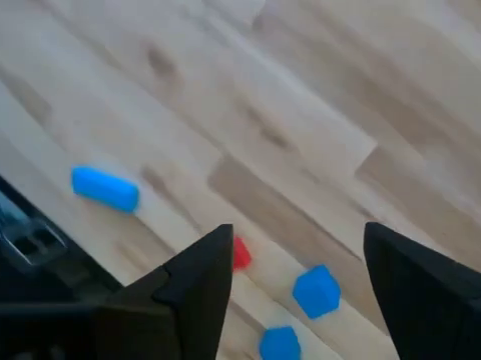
<question>Putting the red block at (242,254) into the spot the blue cube at (316,291) currently occupies means moving it which way in the image, right or left? Format: JSON</question>
<answer>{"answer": "right"}</answer>
<question>If this photo is mirrored horizontally, which side of the blue cube at (316,291) will the red block at (242,254) be on, right or left? Format: JSON</question>
<answer>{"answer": "right"}</answer>
